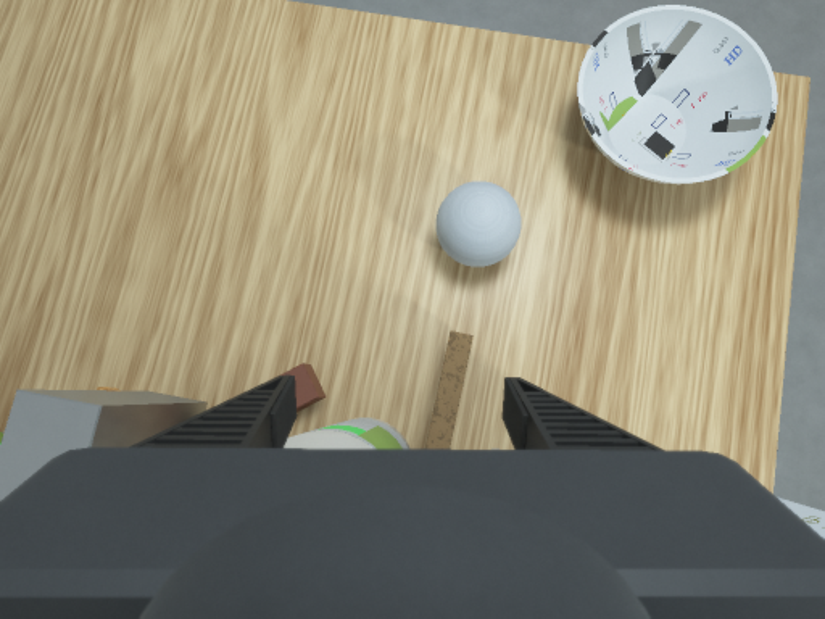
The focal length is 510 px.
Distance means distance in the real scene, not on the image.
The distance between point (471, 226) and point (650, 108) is 0.176 metres.
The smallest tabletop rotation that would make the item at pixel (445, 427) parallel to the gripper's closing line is 78 deg.
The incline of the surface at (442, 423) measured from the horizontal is 0 deg.
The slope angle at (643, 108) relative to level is 0 deg.
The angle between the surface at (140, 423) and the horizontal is 90 deg.
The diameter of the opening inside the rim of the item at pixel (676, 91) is 0.117 metres.
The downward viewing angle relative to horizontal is 80 deg.
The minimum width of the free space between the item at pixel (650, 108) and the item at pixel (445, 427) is 0.140 metres.
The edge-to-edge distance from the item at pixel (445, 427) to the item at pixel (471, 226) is 0.046 metres.
